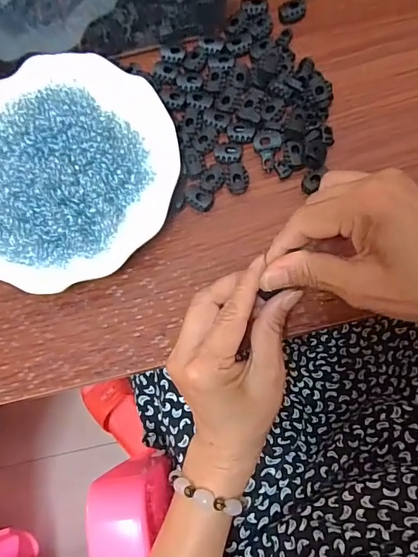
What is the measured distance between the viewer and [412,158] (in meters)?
0.355

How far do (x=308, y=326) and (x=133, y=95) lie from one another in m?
0.223

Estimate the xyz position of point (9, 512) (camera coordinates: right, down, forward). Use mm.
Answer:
(-374, 441, 806)

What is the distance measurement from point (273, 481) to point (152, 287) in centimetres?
21.1

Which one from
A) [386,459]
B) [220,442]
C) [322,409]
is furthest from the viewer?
[322,409]

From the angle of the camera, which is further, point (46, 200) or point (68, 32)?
point (68, 32)

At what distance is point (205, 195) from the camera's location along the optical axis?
35.8 centimetres

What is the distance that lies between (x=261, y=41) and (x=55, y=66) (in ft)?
0.544

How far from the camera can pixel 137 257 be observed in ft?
1.168

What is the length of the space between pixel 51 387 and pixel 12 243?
4.32 inches

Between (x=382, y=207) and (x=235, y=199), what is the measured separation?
15.1 cm

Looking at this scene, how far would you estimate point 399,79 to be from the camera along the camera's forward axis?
1.228 ft

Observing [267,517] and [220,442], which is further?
[267,517]

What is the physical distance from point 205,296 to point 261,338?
0.147 ft

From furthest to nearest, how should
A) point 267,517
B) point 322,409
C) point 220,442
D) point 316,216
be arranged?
1. point 322,409
2. point 267,517
3. point 220,442
4. point 316,216

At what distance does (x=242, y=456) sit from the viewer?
0.289 metres

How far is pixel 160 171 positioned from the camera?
355 millimetres

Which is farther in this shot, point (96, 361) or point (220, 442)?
point (96, 361)

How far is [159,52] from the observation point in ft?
1.301

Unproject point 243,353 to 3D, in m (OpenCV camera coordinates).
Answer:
(0.023, 0.051, 0.297)

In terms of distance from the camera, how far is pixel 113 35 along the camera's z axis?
39.6cm

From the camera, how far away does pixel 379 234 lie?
23.3 centimetres

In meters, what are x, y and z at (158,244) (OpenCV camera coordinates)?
(-0.039, -0.025, 0.360)
